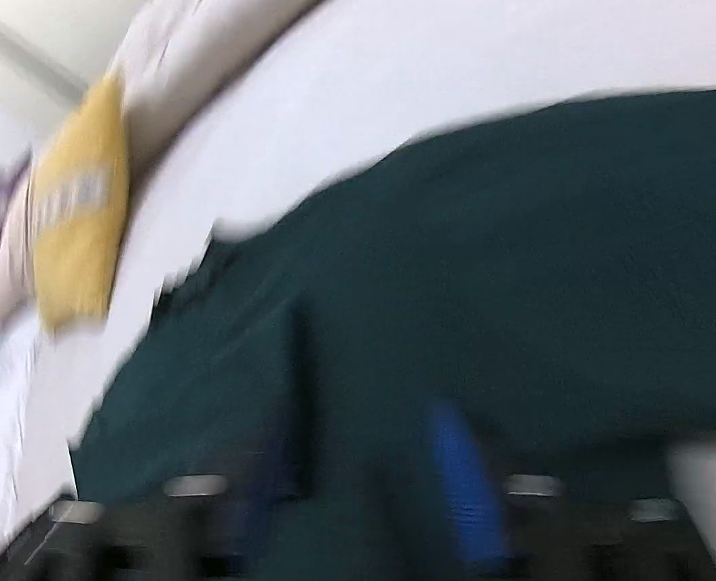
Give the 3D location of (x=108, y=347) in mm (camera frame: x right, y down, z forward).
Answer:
(-317, 71, 458)

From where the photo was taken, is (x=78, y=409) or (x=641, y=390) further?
(x=78, y=409)

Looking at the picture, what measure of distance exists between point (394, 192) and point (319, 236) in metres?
0.055

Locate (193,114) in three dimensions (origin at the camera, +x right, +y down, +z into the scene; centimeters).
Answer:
(-27.8, -29.8, 62.0)

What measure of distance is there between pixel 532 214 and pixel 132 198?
0.722 meters

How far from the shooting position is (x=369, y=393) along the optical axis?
18.3 cm

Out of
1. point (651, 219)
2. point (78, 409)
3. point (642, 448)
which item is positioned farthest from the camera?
point (78, 409)

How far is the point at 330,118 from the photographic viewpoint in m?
0.318

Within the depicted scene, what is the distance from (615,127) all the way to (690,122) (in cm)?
4.2

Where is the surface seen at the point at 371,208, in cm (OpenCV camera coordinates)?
(0.8, -4.7, 23.7)

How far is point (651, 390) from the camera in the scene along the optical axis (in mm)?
117

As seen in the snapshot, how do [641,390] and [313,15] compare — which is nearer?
[641,390]

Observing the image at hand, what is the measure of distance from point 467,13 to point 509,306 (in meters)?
0.242

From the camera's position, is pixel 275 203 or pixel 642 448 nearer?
pixel 642 448

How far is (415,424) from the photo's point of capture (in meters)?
0.159

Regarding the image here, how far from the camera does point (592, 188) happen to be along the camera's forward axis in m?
0.162

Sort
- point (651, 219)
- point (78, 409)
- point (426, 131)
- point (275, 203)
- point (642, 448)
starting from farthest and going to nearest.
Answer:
point (78, 409) → point (275, 203) → point (426, 131) → point (651, 219) → point (642, 448)

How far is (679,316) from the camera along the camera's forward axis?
12.1 centimetres

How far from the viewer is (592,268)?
0.150m

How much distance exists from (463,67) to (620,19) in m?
0.110

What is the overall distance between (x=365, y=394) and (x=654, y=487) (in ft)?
0.419

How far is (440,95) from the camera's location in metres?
0.243

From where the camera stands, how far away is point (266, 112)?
1.369ft
